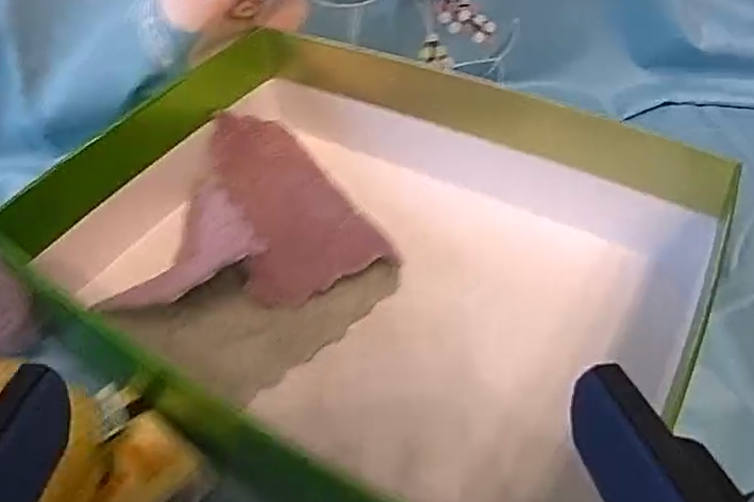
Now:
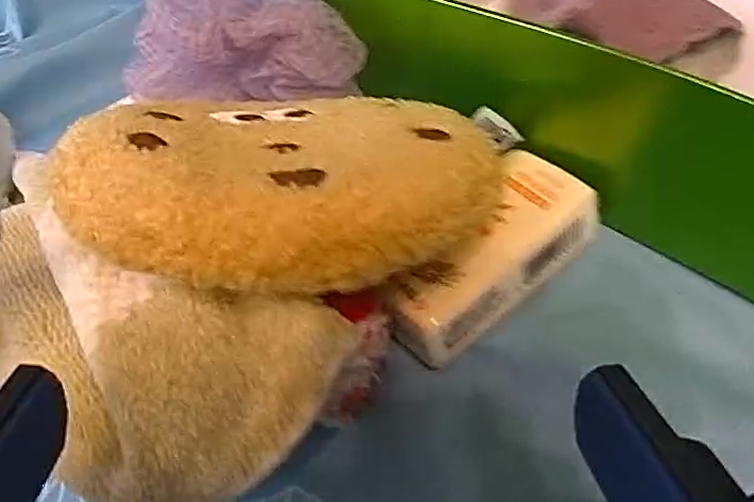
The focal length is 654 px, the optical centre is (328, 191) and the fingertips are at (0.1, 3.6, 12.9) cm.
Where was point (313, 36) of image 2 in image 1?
out of view
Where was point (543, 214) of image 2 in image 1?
[155, 483]
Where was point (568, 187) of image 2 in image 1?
[178, 458]
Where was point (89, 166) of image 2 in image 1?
out of view
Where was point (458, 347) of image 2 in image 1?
out of view
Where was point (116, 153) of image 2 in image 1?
out of view
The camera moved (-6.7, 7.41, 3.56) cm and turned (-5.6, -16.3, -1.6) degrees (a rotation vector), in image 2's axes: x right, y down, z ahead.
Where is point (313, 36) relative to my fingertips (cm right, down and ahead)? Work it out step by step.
Same point in image 1: out of view, so can't triangulate
Depth ≈ 23.4 cm
Right of the camera = (x - centre x) · depth / focal length = (313 - 328) · 23.4 / 654 = -0.5 cm
Down from the camera = (y - centre y) · depth / focal length = (36 - 191) · 23.4 / 654 = -5.5 cm
From the fingertips = (right, down, depth) - fingertips = (-0.5, -5.5, 23.4) - (0.1, 3.6, 12.9) = (-0.6, -9.1, 10.5) cm
Would closing now pinch that exact spot? no
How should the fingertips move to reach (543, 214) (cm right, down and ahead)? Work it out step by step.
Same point in image 1: (155, 483)
Lens distortion: too large to triangulate
Depth ≈ 19.1 cm
Right of the camera ≈ 6.6 cm
Down from the camera ≈ 0.7 cm
From the fingertips = (right, down, depth) - fingertips = (6.6, 0.7, 19.1) - (0.1, 3.6, 12.9) = (6.5, -2.9, 6.2) cm
Would closing now pinch that exact spot? no
